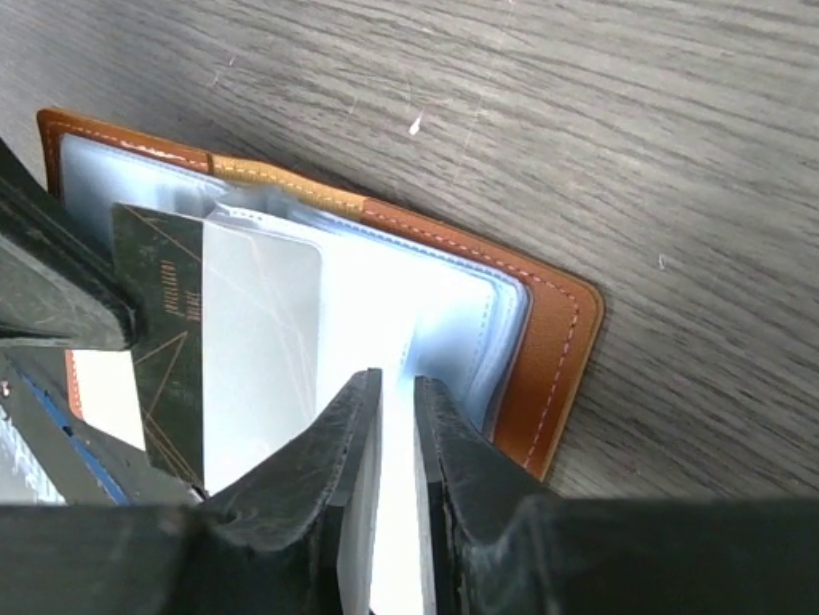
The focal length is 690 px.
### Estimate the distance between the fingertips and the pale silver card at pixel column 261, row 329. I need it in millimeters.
37 millimeters

